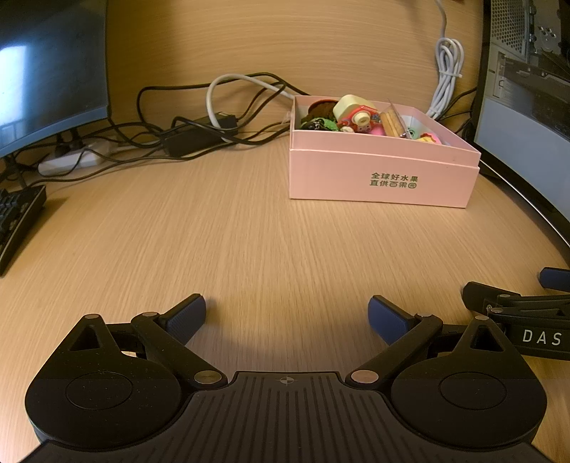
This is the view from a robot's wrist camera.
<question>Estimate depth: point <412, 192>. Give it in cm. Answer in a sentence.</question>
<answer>From where the picture was taken, point <412, 192> is about 22.6cm away.</answer>
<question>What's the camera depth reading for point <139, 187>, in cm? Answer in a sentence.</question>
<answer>The estimated depth of point <139, 187> from the camera is 27.4cm.</answer>
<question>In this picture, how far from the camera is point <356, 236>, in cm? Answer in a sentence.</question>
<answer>The z-distance from the camera to point <356, 236> is 20.5cm.</answer>
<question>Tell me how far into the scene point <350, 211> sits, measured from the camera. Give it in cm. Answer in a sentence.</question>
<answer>Seen from the camera, point <350, 211> lies at a depth of 23.3cm.</answer>
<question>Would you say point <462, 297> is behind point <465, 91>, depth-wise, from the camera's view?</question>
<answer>No.</answer>
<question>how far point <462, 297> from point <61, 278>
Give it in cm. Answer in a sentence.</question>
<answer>Measured point to point, point <462, 297> and point <61, 278> are 31.2cm apart.</answer>
